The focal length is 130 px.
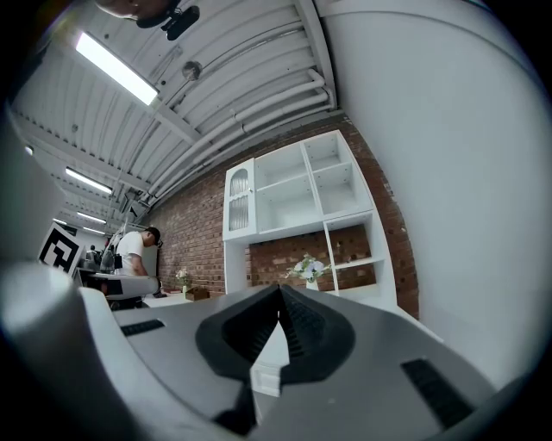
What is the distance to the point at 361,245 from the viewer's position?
81.2cm

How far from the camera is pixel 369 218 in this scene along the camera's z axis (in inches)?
25.83

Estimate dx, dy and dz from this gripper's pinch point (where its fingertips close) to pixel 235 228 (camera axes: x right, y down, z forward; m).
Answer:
(-0.291, 0.003, 0.783)

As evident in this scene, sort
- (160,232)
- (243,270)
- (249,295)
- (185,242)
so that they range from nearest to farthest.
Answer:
(249,295)
(243,270)
(185,242)
(160,232)

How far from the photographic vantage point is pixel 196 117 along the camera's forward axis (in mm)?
1303

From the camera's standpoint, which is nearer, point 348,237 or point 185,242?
point 348,237

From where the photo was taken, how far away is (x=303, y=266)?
0.702 m

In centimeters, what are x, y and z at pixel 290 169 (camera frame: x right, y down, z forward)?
(10.5, -46.1, 111.8)

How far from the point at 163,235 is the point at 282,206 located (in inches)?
95.02

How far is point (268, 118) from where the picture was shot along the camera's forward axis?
1.190 m

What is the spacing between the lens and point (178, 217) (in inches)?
73.41

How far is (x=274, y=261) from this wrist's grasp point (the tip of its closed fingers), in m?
0.977

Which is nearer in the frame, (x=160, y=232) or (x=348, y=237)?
(x=348, y=237)

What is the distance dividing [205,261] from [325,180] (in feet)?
4.807

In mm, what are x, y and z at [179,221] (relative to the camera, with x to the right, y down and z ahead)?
(-1590, 17, 1819)

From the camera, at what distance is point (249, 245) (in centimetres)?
117.5

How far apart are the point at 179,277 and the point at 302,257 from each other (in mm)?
1483

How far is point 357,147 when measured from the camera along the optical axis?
1020 mm

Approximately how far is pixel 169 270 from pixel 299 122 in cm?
281.9

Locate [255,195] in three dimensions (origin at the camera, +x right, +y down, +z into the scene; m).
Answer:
(-0.160, -0.175, 0.905)

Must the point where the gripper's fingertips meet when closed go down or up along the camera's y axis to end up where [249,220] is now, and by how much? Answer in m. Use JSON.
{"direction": "up", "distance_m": 0.057}

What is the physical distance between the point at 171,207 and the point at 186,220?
84.7cm

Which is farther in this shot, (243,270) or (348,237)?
(243,270)

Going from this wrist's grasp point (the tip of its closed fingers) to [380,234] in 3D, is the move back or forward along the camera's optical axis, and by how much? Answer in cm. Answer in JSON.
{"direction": "forward", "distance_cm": 44.6}

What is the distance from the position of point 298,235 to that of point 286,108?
1.280 meters

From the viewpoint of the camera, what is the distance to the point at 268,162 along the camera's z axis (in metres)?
1.050

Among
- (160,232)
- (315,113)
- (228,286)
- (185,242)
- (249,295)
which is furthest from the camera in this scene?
(160,232)
